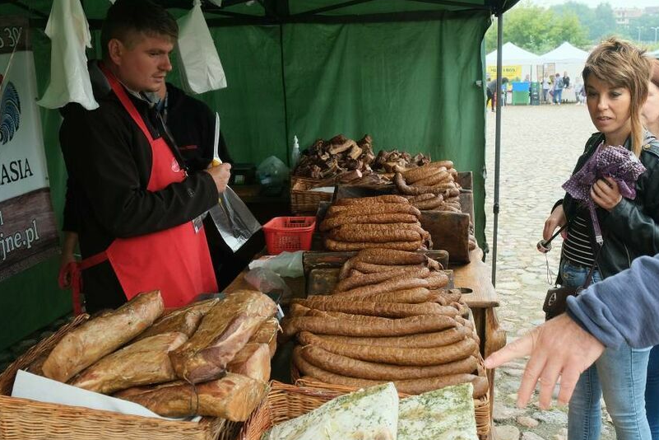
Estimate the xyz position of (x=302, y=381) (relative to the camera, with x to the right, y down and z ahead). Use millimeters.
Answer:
(-91, 566, 2094)

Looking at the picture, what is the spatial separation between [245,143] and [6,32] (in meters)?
3.16

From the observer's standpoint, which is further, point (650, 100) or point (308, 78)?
point (308, 78)

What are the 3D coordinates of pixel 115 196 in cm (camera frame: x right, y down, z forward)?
(-108, -12, 303)

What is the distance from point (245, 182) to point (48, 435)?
6026mm

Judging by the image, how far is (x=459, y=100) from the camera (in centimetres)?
762

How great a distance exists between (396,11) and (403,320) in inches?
235

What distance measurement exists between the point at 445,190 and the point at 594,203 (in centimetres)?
164

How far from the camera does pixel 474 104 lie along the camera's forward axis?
7635mm

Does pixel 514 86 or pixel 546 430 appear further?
pixel 514 86

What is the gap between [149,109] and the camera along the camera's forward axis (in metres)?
3.39

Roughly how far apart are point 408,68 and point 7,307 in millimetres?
5432

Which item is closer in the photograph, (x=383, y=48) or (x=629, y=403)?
(x=629, y=403)

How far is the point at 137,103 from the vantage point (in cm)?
333

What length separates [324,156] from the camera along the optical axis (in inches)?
249

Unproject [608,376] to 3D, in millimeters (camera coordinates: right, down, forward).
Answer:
(1433, 802, 2921)

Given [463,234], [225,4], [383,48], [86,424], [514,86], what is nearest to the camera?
[86,424]

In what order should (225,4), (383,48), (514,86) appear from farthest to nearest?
(514,86) → (383,48) → (225,4)

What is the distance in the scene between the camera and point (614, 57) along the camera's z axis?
9.28ft

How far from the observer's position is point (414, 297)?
2477 millimetres

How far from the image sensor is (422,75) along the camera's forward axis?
7.59 metres

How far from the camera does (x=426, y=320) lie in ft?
7.52

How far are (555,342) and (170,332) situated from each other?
1206 millimetres
